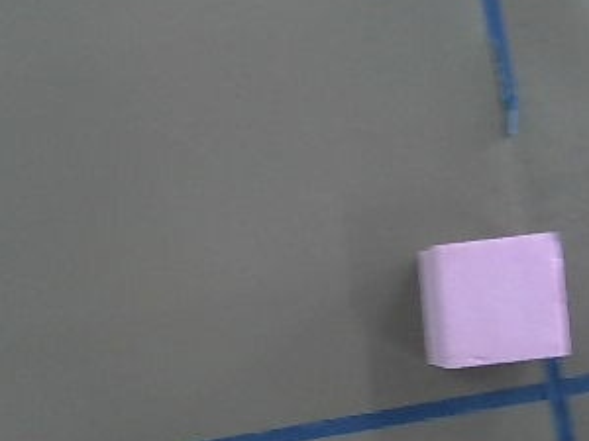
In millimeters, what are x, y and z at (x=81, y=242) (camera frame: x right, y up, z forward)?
(-103, -11, 440)

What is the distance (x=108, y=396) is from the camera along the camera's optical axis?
43.4 centimetres

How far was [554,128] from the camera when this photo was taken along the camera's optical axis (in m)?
0.46

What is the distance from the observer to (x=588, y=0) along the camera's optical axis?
0.47 metres

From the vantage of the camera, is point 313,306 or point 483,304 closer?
point 483,304

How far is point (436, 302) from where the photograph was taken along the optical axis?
40.8cm

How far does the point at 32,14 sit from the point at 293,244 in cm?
17.1

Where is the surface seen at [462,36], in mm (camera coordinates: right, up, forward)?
(83, 91, 461)

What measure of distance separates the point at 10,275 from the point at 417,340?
0.20 metres

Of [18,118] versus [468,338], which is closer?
[468,338]

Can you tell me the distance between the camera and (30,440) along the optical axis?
1.412 feet

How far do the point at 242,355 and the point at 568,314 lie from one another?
162 millimetres

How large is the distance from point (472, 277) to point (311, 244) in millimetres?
87

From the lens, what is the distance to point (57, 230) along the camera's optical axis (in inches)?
17.34

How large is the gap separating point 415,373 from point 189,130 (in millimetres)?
162

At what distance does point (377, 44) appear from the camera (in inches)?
18.02

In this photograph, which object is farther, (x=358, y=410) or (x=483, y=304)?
(x=358, y=410)

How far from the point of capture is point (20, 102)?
1.462 feet

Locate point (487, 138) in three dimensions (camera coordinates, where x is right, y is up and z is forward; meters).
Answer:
(0.096, 0.041, 0.458)

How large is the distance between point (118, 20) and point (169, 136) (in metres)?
0.06

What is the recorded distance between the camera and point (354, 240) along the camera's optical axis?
448 millimetres
